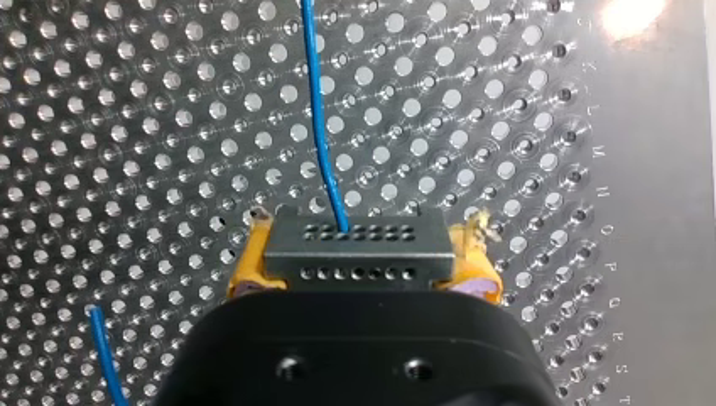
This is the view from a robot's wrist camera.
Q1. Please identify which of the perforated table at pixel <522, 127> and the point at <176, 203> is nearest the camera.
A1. Going with the perforated table at pixel <522, 127>.

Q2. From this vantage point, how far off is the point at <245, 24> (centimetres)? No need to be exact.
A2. Estimated at 26 cm.

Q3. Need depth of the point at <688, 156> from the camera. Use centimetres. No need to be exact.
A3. 24 cm, roughly.

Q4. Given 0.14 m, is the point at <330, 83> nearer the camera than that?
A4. No.

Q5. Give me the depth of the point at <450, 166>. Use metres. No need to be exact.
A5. 0.26 m from the camera.

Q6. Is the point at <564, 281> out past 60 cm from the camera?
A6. No.

